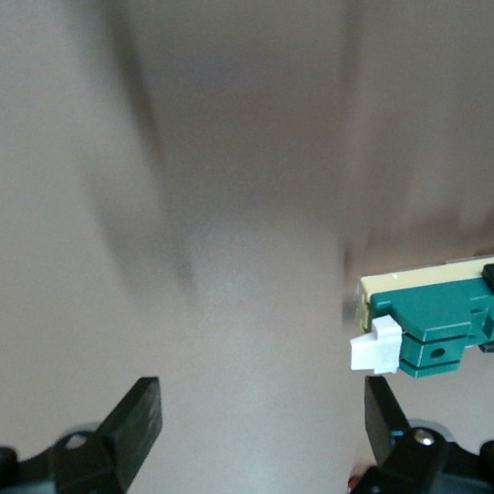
> Must the jaws be moved left so they line up with the white lever @ (378, 348)? (Y/N)
N
> What's the forward offset of the white lever @ (378, 348) from the fingertips along the tool axis?
~5 cm
